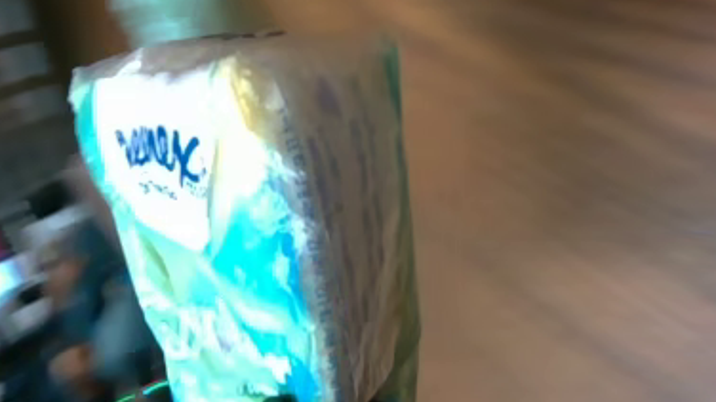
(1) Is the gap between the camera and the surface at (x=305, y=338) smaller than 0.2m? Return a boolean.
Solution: true
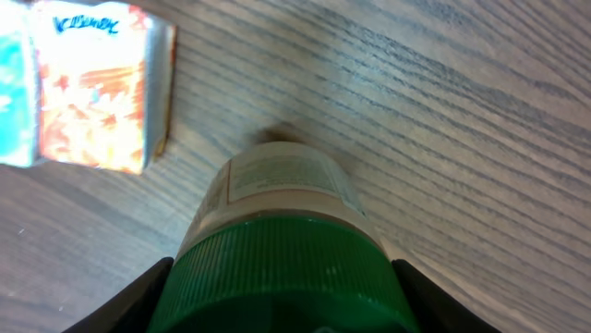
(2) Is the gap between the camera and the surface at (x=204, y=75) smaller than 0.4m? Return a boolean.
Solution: true
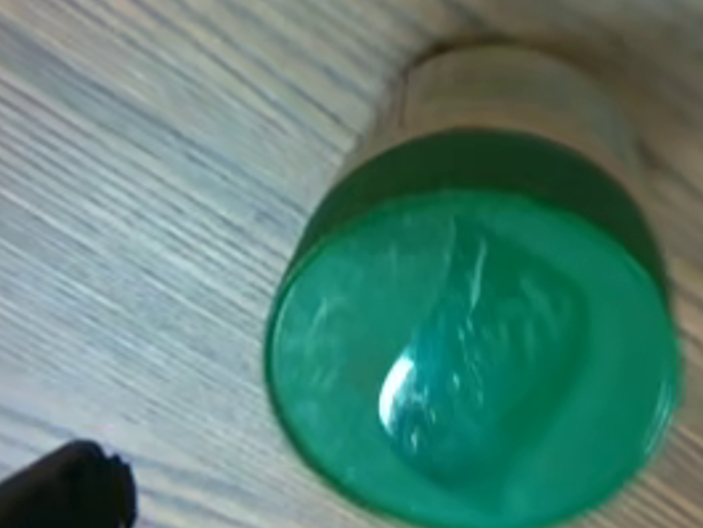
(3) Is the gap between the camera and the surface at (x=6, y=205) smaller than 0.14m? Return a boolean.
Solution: false
